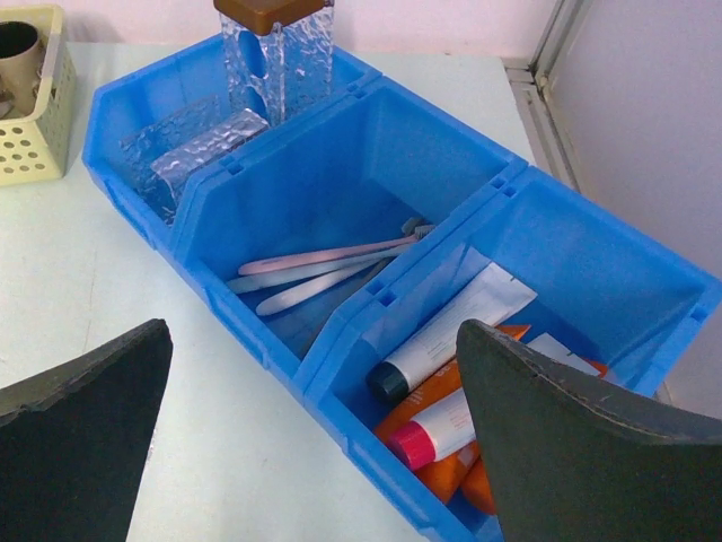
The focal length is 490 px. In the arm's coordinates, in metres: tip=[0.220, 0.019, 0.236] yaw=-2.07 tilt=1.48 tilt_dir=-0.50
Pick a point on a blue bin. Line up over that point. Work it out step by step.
Blue bin: at (626, 302)
Going straight down, the gripper lands at: (317, 482)
Offset right in the image ≈ 0.231 m
Offset up in the image ≈ 0.115 m
Image right, in the arm's axes = (cos(yaw), sin(yaw)) = (cos(-2.07), sin(-2.07)) = (-0.479, -0.878)
Image up, in the arm's axes = (-sin(yaw), cos(yaw)) = (0.878, -0.479)
Move = offset right · image right + offset up · image up = 0.231 · (-0.479, -0.878) + 0.115 · (0.878, -0.479) = (-0.010, -0.258) m
Target = tip + move = (0.220, 0.019) + (-0.010, -0.258) = (0.210, -0.239) m
Distance to move = √((-0.010)² + (-0.258)²) = 0.258 m
Already lined up (within 0.02 m)? 0.258 ≥ 0.02, so no
